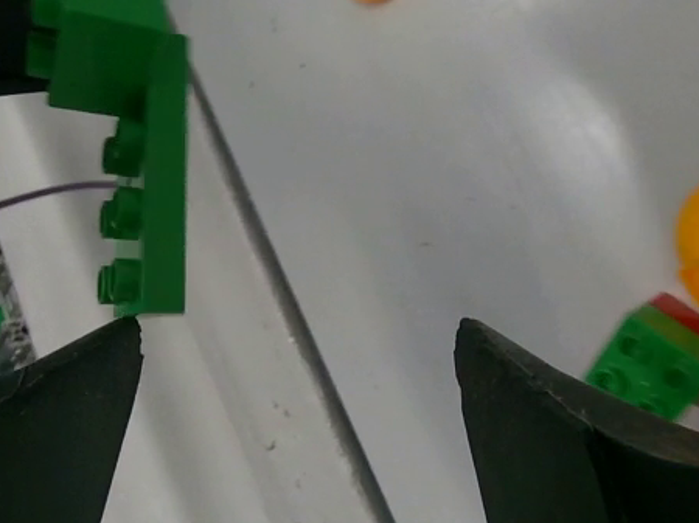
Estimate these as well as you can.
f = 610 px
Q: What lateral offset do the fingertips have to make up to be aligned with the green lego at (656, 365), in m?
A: Right by 0.117m
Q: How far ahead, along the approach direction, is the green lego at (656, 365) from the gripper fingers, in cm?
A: 1.9cm
